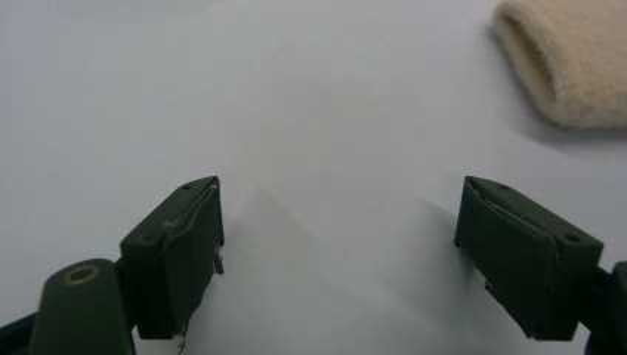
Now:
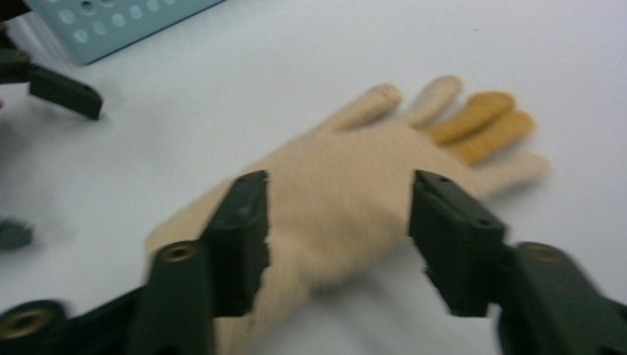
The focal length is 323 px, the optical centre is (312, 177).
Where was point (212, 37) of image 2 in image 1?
out of view
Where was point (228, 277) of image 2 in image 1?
on the gripper
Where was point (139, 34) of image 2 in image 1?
out of view
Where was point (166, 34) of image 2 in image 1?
out of view
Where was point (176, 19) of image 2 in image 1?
out of view
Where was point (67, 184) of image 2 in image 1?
out of view
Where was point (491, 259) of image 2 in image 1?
on the gripper
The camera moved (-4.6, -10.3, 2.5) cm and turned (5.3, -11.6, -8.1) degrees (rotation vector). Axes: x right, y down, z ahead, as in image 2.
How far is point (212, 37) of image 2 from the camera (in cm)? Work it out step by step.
Same point in image 1: out of view, so can't triangulate
Depth ≈ 27.3 cm
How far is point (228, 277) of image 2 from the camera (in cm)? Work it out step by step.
Same point in image 1: it moves with the camera, so can't triangulate
Depth ≈ 7.0 cm
